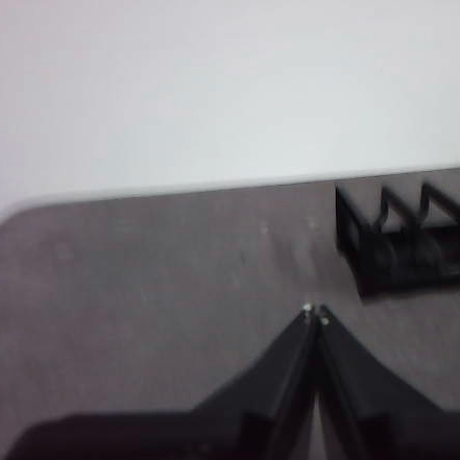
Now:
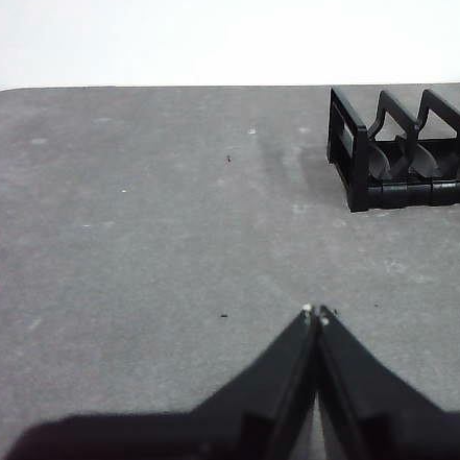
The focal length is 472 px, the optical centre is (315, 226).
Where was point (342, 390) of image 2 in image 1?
on the gripper
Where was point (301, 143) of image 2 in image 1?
[312, 237]
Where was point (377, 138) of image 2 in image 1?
[383, 230]
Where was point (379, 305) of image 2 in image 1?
hidden
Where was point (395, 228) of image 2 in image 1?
[406, 318]
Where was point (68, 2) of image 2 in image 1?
[94, 125]
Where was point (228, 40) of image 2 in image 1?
[240, 147]
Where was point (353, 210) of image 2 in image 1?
[363, 299]
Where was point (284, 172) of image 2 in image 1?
[295, 267]
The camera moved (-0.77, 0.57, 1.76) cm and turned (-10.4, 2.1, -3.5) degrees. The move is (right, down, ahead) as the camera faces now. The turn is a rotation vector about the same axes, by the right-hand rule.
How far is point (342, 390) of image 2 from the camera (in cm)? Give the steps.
In image 1: it moves with the camera, so can't triangulate
Depth by eye ≈ 8.6 cm
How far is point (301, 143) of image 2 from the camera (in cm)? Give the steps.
In image 1: (312, 237)
Lens distortion: small
Corrected for the turn = (312, 237) rotated by (10.4, -2.1, 3.5) degrees = (296, 150)
Disparity in y = 150 − 143 = 7 px, too small to triangulate
Depth by eye ≈ 55.1 cm
